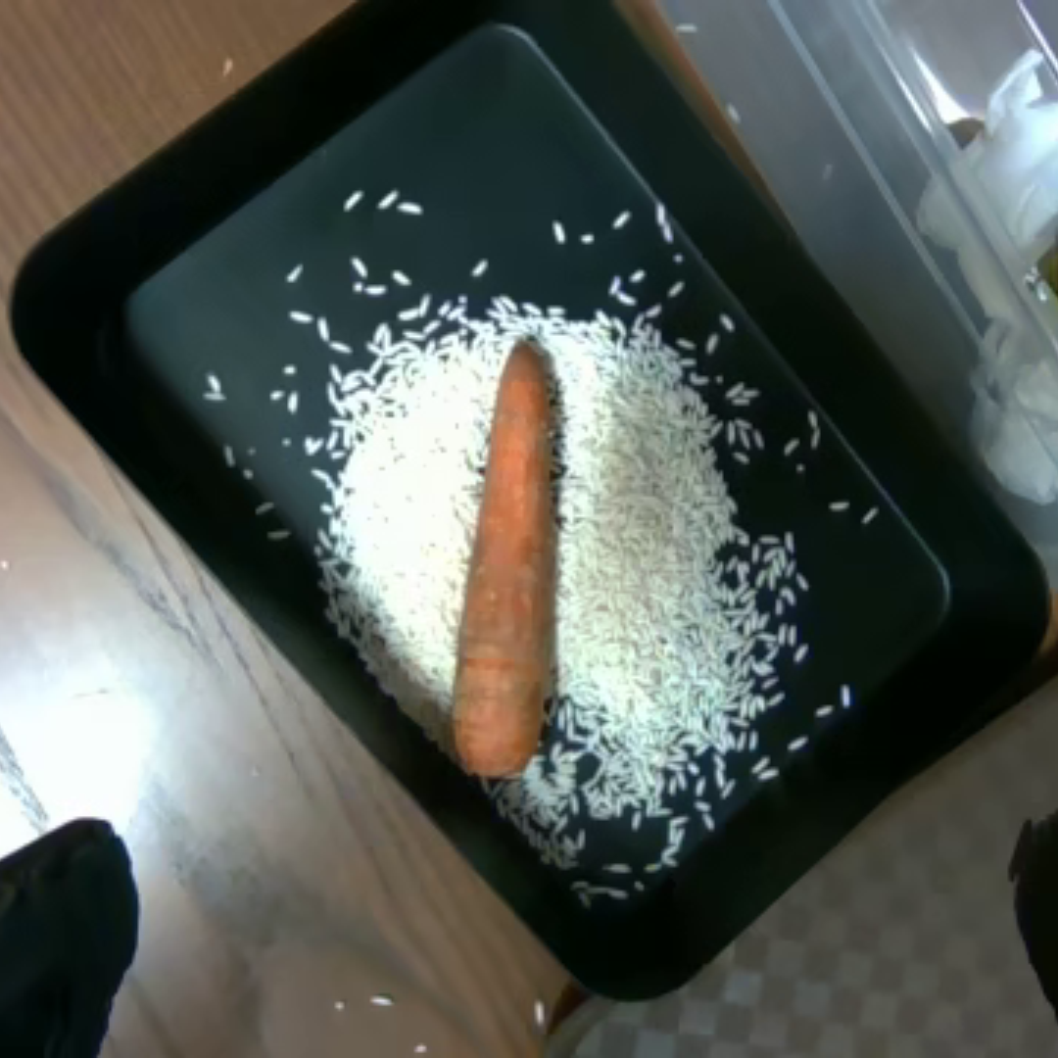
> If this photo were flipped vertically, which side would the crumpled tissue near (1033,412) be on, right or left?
Right
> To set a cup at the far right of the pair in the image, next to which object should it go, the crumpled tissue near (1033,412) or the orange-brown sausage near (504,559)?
The crumpled tissue
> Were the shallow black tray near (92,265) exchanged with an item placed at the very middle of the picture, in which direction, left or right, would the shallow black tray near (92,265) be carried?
Right
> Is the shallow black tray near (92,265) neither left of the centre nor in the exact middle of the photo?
No
